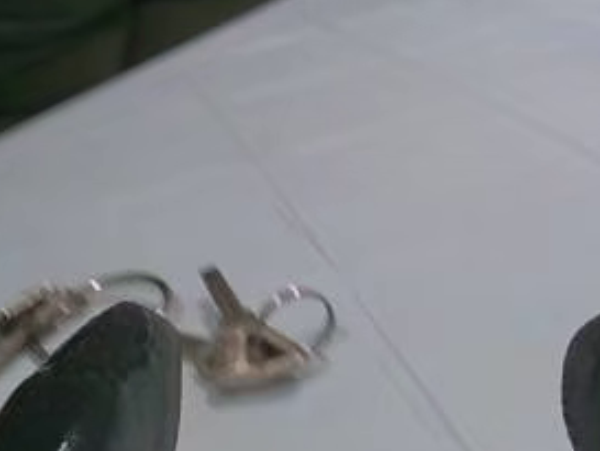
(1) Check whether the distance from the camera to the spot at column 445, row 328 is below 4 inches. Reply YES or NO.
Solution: NO
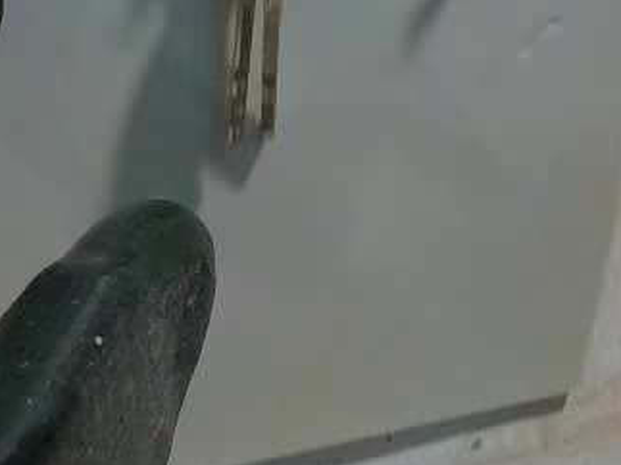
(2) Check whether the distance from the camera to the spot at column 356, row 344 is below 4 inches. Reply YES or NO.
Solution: NO
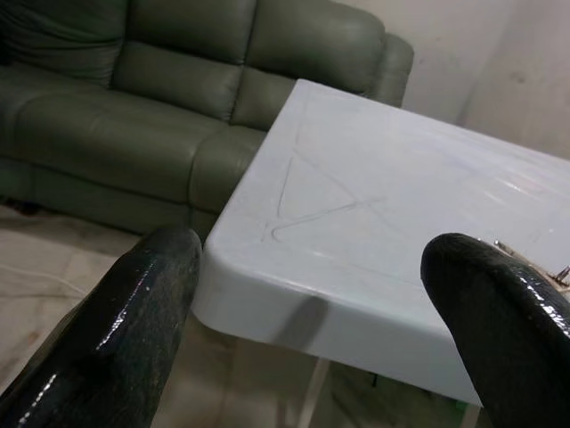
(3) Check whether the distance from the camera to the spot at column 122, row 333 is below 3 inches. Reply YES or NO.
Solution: YES
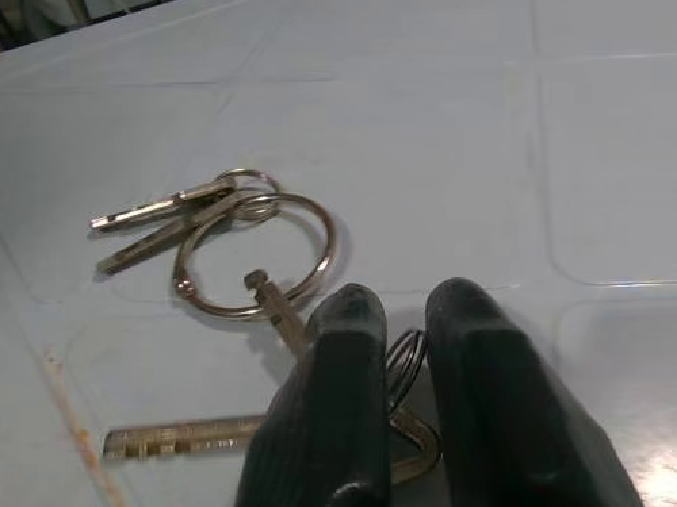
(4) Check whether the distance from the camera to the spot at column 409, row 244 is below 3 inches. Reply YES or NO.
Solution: NO
